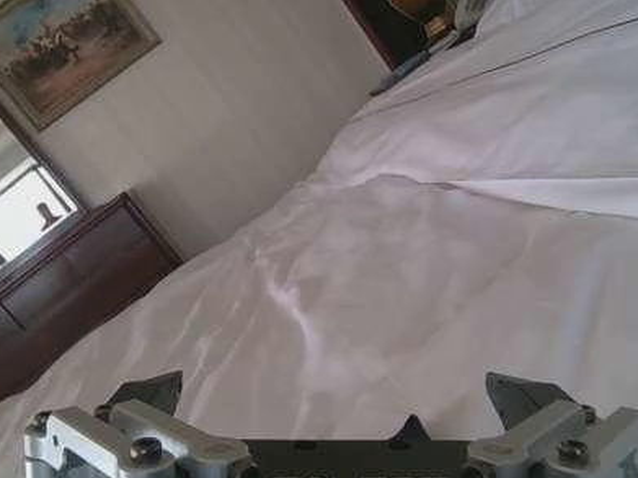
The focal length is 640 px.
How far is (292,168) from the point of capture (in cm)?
353.3

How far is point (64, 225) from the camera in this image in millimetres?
3269

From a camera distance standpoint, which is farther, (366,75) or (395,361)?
(366,75)

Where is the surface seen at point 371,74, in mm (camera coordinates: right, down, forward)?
(290, -920, 3570)

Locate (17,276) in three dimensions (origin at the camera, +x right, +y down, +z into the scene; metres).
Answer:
(-1.355, 0.168, 2.832)

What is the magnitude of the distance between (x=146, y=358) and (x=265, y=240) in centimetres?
36.1

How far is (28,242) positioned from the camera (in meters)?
3.236

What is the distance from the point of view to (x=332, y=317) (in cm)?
61.3

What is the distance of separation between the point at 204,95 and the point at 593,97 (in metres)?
3.052

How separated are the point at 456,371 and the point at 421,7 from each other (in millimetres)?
2111

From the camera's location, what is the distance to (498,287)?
457 mm

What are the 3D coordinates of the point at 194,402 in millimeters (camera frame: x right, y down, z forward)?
(-127, 167, 649)

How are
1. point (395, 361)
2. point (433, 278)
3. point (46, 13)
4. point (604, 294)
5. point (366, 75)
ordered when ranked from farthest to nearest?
point (366, 75), point (46, 13), point (433, 278), point (395, 361), point (604, 294)

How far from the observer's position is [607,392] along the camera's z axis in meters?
0.311

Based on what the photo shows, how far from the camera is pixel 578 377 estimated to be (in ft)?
1.085

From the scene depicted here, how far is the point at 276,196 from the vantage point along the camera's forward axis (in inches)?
138.94

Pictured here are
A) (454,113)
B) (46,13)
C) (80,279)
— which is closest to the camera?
(454,113)

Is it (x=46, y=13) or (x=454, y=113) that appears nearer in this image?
(x=454, y=113)

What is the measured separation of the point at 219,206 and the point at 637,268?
3.186 metres

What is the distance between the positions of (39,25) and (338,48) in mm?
1550

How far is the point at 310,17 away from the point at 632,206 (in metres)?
3.286

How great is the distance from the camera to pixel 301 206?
4.369 ft

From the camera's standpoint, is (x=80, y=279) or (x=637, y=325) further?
(x=80, y=279)
